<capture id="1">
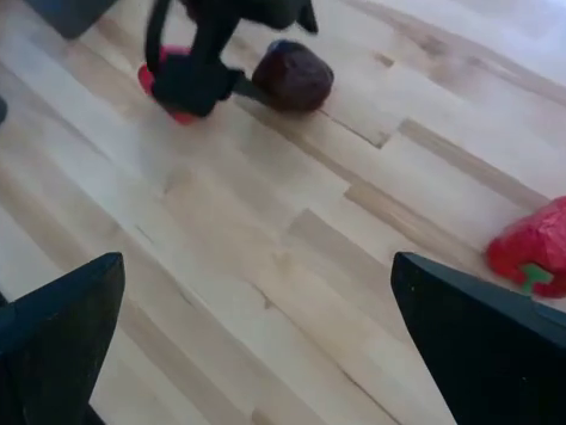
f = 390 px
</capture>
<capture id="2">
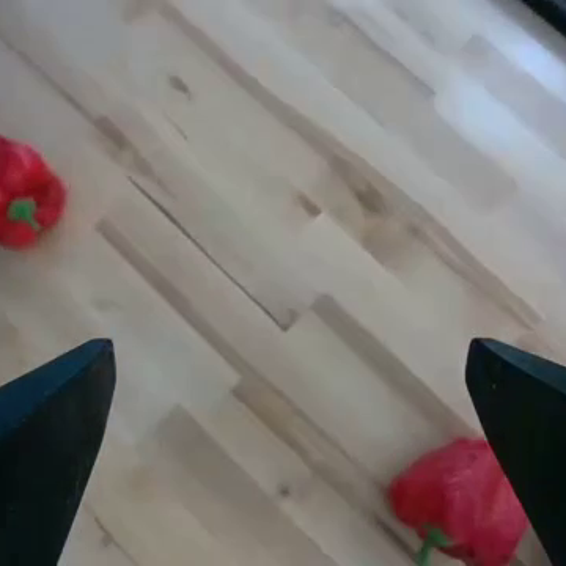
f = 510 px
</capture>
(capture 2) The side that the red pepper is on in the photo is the left.
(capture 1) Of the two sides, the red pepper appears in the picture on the right.
